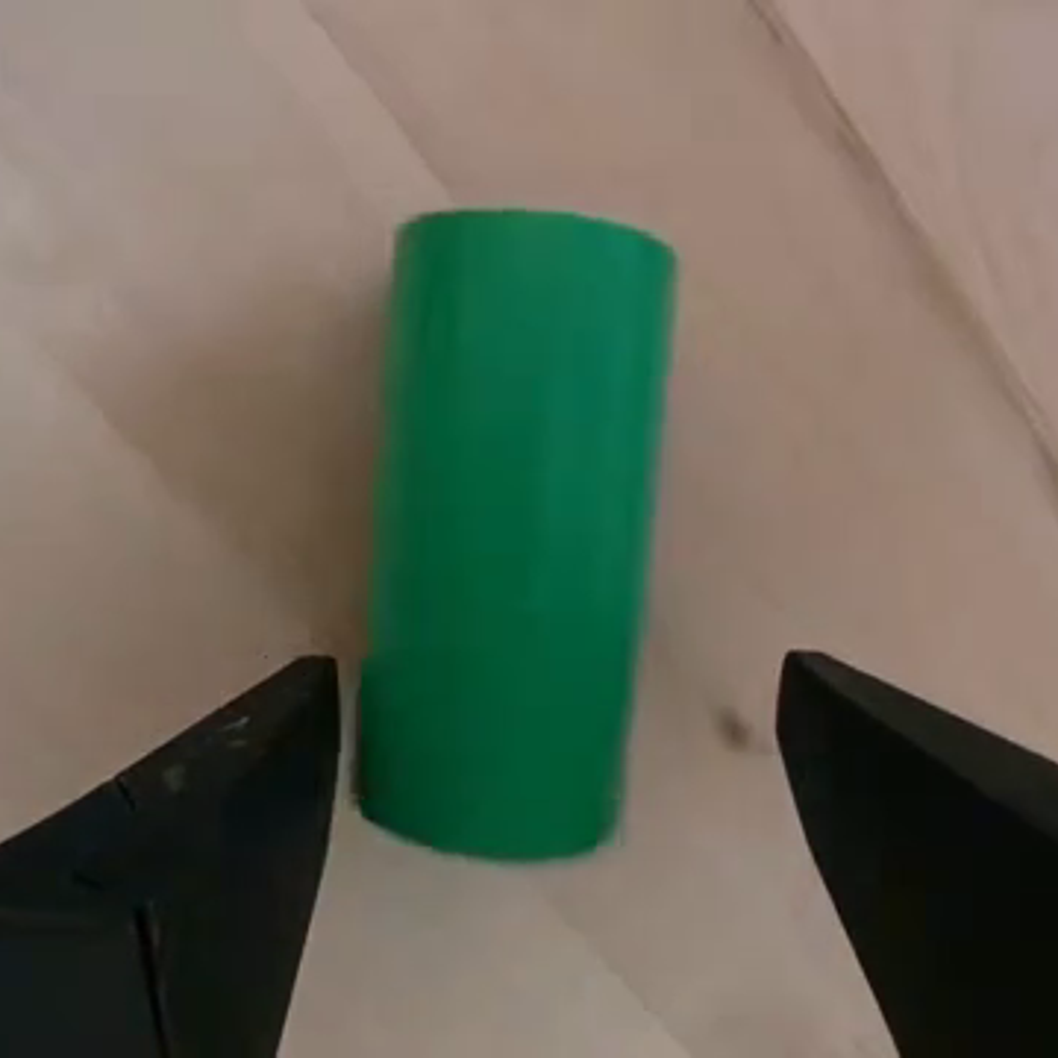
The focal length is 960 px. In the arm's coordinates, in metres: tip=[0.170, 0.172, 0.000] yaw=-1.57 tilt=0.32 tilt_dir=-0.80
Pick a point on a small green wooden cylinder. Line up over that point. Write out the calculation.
Small green wooden cylinder: at (515, 530)
Spot straight below the gripper: (551, 704)
Offset right in the image ≈ -0.009 m
Offset up in the image ≈ 0.022 m
Image right, in the arm's axes = (cos(yaw), sin(yaw)) = (cos(-1.57), sin(-1.57)) = (0.001, -1.000)
Image up, in the arm's axes = (-sin(yaw), cos(yaw)) = (1.000, 0.001)
Move = offset right × image right + offset up × image up = -0.009 × (0.001, -1.000) + 0.022 × (1.000, 0.001) = (0.022, 0.009) m
Target = tip + move = (0.170, 0.172) + (0.022, 0.009) = (0.192, 0.181) m
Distance to move = √(0.022² + 0.009²) = 0.024 m
Lined up already (within 0.02 m)? 0.024 ≥ 0.02, so no
